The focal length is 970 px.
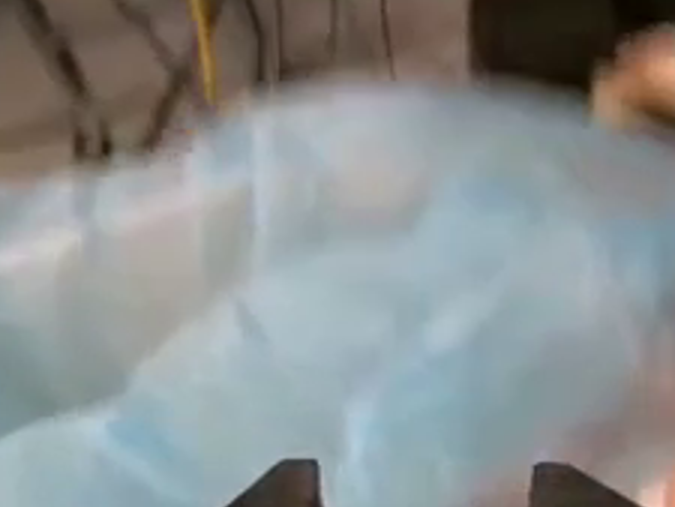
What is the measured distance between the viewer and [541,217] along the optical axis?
181mm

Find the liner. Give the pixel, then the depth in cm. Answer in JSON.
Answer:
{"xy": [253, 364], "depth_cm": 17.5}

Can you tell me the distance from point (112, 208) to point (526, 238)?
136 millimetres

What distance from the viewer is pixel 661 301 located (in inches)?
6.67

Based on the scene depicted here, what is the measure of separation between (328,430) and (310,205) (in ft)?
0.27

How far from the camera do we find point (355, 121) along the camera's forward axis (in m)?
0.23

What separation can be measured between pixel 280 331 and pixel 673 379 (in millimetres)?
70

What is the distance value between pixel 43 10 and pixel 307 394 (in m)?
2.78

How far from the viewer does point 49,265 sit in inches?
10.72

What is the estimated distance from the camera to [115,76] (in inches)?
124.86

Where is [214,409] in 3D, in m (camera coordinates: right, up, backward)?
(-0.022, -0.028, -0.174)

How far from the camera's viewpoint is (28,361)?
0.922ft

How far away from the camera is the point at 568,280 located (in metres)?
0.17

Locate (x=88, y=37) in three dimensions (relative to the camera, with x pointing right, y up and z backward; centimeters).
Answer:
(-69.5, 59.7, -278.7)

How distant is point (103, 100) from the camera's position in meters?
3.12
